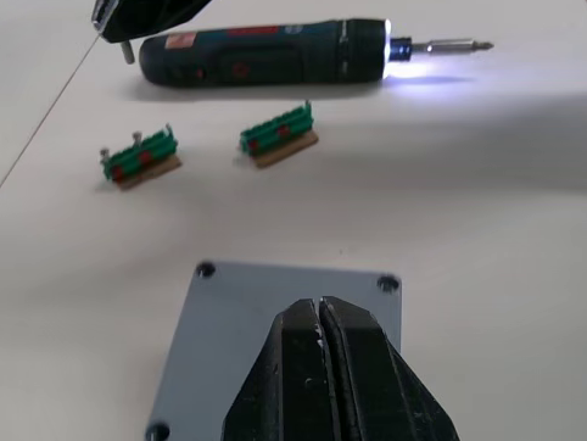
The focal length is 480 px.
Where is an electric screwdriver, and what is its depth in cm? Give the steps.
Pixel: (331, 51)
Endpoints: (314, 24), (317, 82)
Apparent size = √((317 - 314)² + (82 - 24)²) = 58 px
Actual size ≈ 3.7 cm
Depth = focal length × actual size / apparent size = 480 × 3.7 / 58 = 30.6 cm
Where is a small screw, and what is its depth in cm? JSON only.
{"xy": [387, 283], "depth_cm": 17.5}
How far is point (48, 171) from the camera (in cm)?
32.1
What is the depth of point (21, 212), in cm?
30.2
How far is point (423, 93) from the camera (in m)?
0.318
